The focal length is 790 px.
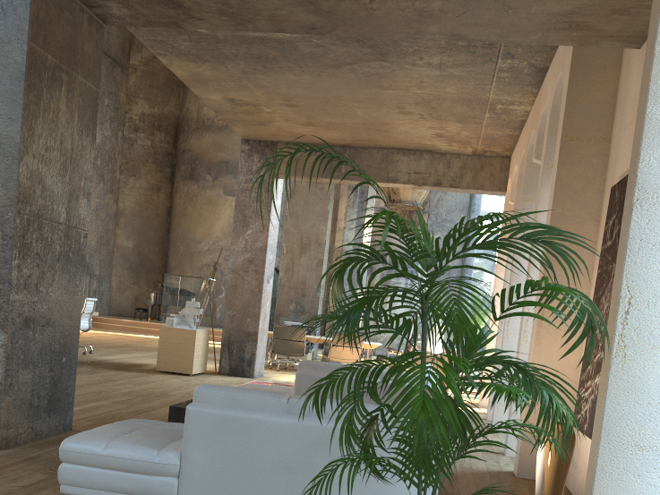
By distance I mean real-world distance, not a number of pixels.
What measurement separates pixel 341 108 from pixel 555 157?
174 inches

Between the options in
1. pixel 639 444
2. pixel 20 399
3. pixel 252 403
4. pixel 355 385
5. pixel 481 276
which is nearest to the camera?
pixel 355 385

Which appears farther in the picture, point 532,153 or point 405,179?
point 405,179

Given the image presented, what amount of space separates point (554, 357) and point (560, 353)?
0.18 feet

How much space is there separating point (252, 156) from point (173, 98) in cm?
1704

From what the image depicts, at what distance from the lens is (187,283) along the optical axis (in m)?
41.0

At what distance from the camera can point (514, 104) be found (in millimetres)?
9748

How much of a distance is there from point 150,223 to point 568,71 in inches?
913

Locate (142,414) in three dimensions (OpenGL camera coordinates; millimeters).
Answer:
(-1840, -1629, -7519)

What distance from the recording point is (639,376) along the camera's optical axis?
356cm

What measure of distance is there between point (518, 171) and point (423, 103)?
165cm

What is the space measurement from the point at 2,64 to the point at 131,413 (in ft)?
11.5

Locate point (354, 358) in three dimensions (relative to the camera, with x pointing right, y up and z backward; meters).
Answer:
(0.46, -2.10, -14.91)

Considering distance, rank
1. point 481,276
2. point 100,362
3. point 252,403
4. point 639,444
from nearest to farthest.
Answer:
point 639,444, point 252,403, point 100,362, point 481,276

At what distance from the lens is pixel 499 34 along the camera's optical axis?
5944mm

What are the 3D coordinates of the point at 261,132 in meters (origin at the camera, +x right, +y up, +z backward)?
(-1.07, 1.74, -12.58)

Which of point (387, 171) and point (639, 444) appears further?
point (387, 171)

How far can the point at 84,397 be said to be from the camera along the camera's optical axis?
8273mm

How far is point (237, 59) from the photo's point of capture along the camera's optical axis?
9.08 metres

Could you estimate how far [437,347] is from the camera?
28.7 meters

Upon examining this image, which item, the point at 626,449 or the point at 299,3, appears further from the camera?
the point at 299,3

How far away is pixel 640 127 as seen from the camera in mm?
3721

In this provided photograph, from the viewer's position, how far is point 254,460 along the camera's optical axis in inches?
156
